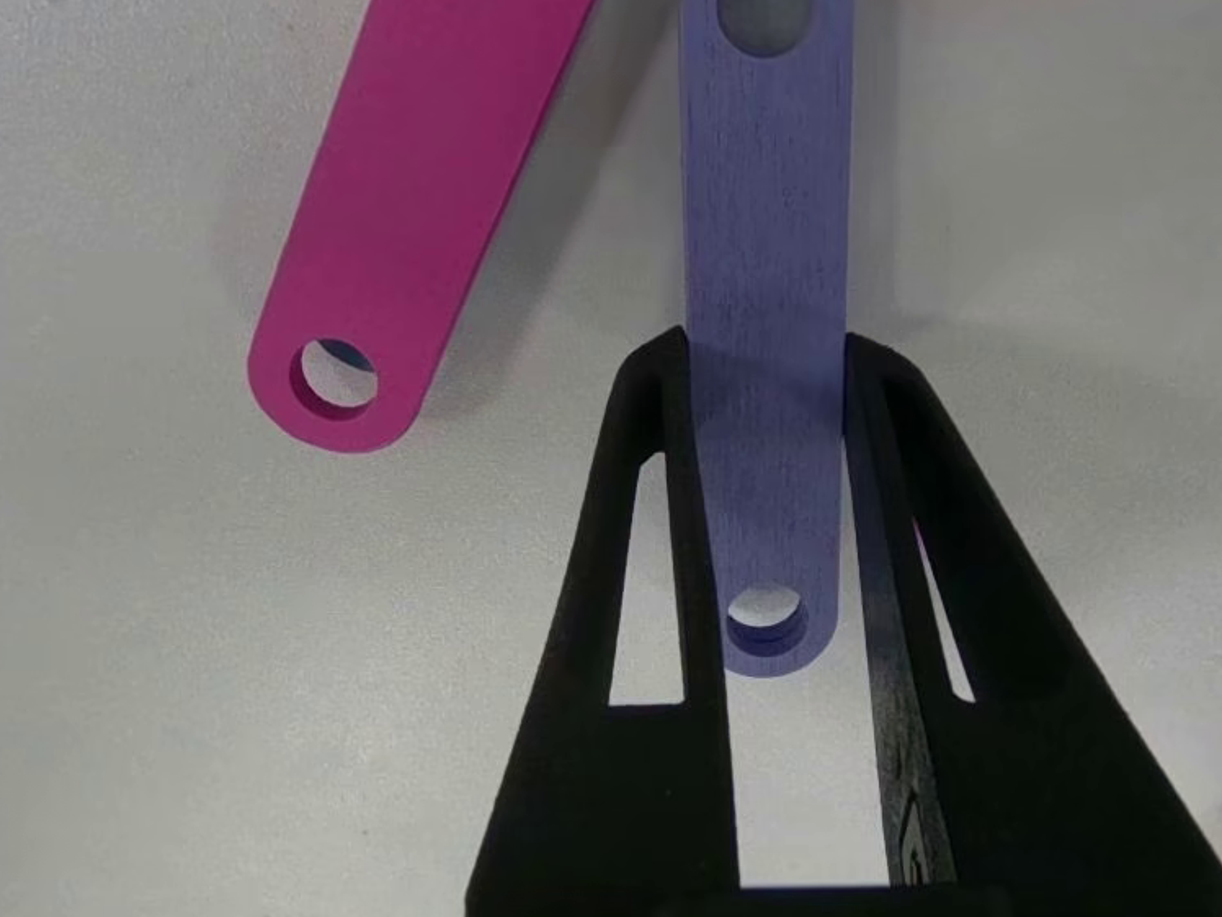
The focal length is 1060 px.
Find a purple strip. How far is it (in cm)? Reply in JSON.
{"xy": [763, 244], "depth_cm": 11.1}
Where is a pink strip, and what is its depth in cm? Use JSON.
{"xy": [443, 143], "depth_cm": 11.1}
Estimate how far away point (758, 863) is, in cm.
16.2
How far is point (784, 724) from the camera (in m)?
0.151
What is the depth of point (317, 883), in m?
0.162
